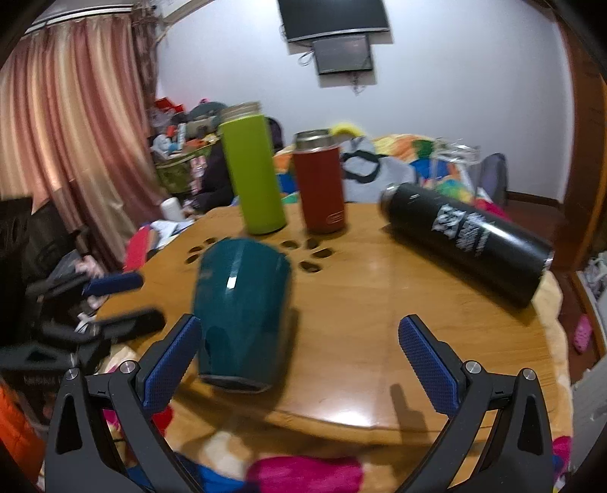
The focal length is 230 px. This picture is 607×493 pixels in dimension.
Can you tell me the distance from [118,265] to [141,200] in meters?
0.563

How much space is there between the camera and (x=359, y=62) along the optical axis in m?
1.170

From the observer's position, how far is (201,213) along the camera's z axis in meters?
1.025

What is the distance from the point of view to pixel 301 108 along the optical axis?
1570mm

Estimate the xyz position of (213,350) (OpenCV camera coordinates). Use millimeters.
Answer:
(-46, 54, 114)

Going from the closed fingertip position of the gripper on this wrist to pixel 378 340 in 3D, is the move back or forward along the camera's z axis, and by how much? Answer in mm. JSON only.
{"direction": "forward", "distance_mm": 29}

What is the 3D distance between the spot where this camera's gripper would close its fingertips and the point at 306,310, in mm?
70

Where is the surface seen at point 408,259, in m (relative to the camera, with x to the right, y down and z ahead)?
(0.117, 0.008, 0.232)

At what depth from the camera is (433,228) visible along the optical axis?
204 millimetres

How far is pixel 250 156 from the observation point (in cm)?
27.4

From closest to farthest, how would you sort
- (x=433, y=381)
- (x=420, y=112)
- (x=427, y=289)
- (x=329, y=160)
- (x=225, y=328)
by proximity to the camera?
(x=433, y=381) → (x=225, y=328) → (x=427, y=289) → (x=329, y=160) → (x=420, y=112)

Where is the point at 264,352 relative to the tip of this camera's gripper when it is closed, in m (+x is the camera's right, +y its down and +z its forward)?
(-0.020, 0.021, -0.005)

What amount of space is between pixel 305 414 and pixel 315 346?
5.4 cm

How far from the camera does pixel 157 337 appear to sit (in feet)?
0.626

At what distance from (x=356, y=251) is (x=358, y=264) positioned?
0.024m

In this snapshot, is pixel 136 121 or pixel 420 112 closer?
pixel 420 112

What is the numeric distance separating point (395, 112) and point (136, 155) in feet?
6.742

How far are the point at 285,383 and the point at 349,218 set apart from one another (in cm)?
24.9

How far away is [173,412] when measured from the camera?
188 millimetres

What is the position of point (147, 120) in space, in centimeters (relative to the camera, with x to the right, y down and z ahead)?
(-139.8, -121.0, 158.2)

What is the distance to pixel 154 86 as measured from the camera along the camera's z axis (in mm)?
1525

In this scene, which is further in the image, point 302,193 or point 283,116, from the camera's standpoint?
point 283,116

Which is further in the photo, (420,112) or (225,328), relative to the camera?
(420,112)

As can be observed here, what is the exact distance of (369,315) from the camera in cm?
18.0

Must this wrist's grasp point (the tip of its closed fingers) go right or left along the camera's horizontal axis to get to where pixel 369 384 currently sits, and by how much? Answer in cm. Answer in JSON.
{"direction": "right", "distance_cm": 4.5}

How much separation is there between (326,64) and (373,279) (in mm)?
1686

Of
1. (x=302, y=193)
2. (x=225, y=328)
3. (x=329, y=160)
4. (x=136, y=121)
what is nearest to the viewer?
(x=225, y=328)
